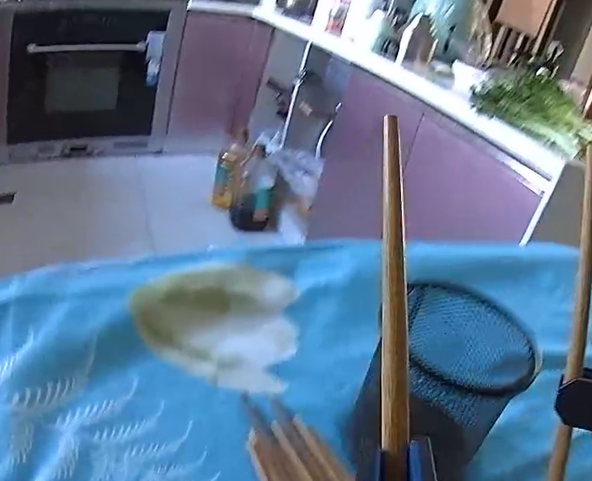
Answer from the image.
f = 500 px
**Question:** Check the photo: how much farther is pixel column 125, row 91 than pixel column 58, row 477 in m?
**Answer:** 2.0 m

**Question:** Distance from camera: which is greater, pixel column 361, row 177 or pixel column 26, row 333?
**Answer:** pixel column 361, row 177

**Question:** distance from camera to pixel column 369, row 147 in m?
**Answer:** 1.4 m

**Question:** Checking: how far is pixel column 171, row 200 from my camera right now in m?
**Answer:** 2.1 m

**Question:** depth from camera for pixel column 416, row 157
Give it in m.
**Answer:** 1.1 m

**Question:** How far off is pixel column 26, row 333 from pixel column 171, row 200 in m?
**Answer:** 1.9 m

